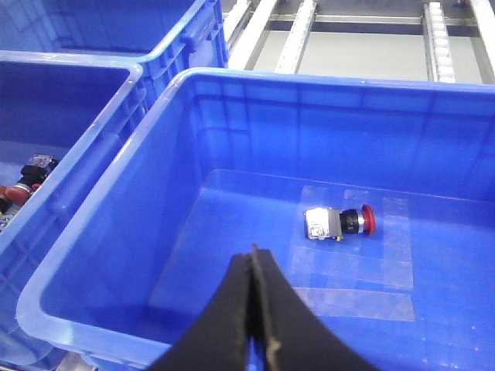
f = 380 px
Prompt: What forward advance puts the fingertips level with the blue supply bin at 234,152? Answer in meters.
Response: Something like 0.404 m.

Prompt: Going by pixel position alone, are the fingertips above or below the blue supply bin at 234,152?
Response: The fingertips appear below the blue supply bin at 234,152 in the photo.

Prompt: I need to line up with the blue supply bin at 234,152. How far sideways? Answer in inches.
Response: Just about 0.8 in to the left.

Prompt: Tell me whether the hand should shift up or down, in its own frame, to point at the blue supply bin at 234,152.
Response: Move the gripper down.

